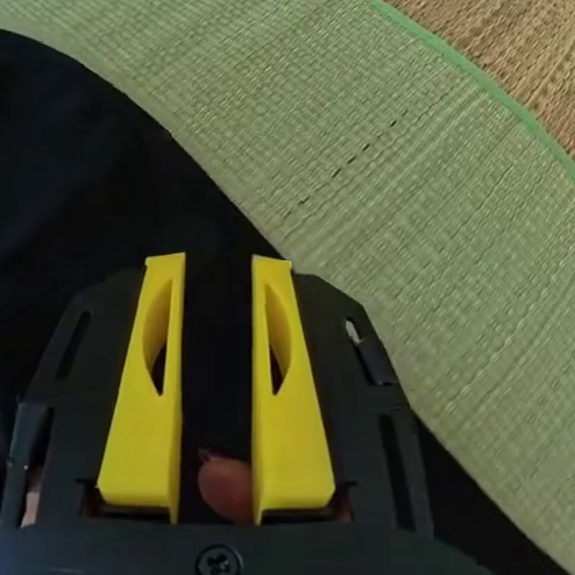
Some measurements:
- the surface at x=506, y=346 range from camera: 24.3 cm
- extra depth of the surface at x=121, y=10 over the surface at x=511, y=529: 5.2 cm
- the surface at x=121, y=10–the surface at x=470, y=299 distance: 38.2 cm
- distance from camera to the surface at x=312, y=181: 25.3 cm
